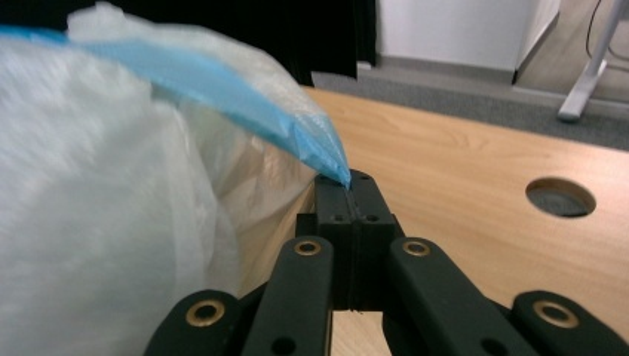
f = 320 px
distance camera to the spot at (365, 195) (cm):
10
the spot at (552, 27) vs the spot at (540, 82) depth delta (cm):
34
nearer the camera, the spot at (405, 186) or the spot at (425, 261):
spot at (425, 261)
camera depth of the spot at (380, 24) (cm):
172
